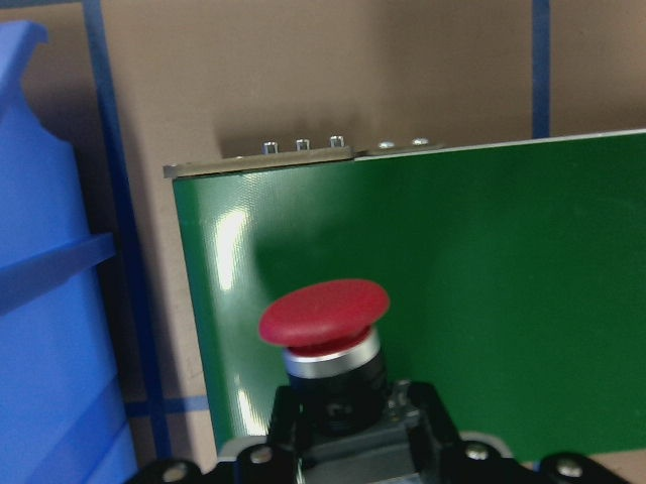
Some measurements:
Prompt: How much more remote from the camera is the spot at pixel (118,297) than the spot at pixel (267,380)? Answer in a sentence.
Response: The depth offset of the spot at pixel (118,297) relative to the spot at pixel (267,380) is 62 mm.

Prompt: How much more remote from the camera is the spot at pixel (119,325) than the spot at pixel (453,234)? Answer in a sentence.
Response: The depth offset of the spot at pixel (119,325) relative to the spot at pixel (453,234) is 75 mm.

Prompt: How much more remote from the camera is the spot at pixel (170,84) than the spot at pixel (289,196)? Answer in a sentence.
Response: The depth offset of the spot at pixel (170,84) relative to the spot at pixel (289,196) is 56 mm.

Prompt: The spot at pixel (289,196) and the spot at pixel (267,380): distance? Reply in plain English.
Response: Straight-line distance, the spot at pixel (289,196) to the spot at pixel (267,380): 86 mm.

Prompt: How far into the scene is the spot at pixel (330,321), counting from the camera? Answer in a sentence.
Response: Relative to the camera, the spot at pixel (330,321) sits at a depth of 141 mm.

